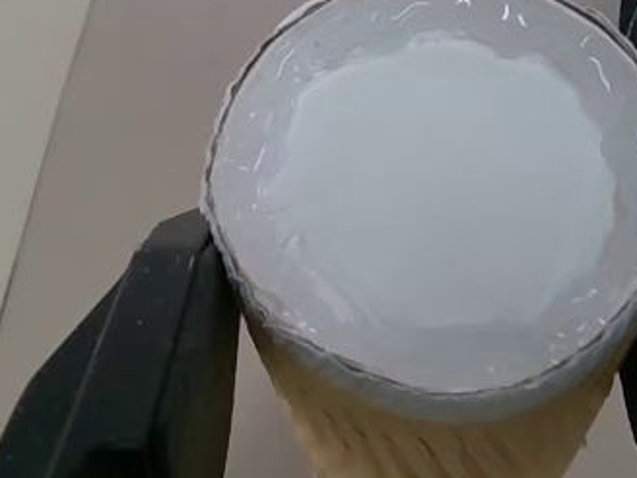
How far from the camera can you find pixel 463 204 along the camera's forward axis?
0.261 feet

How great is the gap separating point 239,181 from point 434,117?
0.89 inches

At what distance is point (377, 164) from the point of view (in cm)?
8.3

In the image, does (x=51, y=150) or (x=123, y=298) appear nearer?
(x=123, y=298)

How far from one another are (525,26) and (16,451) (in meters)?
0.068

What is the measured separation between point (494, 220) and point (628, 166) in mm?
15

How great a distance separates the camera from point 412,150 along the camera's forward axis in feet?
0.274

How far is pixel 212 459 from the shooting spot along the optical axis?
0.081 meters

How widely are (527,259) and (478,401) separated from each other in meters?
0.015

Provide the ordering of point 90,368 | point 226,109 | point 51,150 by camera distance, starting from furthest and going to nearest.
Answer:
point 51,150 > point 226,109 > point 90,368

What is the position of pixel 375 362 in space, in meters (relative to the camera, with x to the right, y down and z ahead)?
(0.005, 0.011, 0.072)

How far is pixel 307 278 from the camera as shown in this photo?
77 mm

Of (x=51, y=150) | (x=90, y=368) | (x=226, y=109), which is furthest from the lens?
(x=51, y=150)

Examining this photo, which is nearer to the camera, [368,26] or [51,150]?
[368,26]

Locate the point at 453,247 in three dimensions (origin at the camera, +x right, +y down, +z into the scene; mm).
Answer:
(14, 1, 78)

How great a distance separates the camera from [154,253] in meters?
0.083

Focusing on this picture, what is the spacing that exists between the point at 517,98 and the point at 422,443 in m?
0.039

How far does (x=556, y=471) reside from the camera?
9.8cm

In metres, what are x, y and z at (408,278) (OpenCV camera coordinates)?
(0.009, 0.004, 0.076)

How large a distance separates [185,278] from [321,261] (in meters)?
0.014

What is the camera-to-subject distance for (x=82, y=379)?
6.7cm

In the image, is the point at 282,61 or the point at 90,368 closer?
the point at 90,368

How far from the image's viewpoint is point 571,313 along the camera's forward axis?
2.84 inches
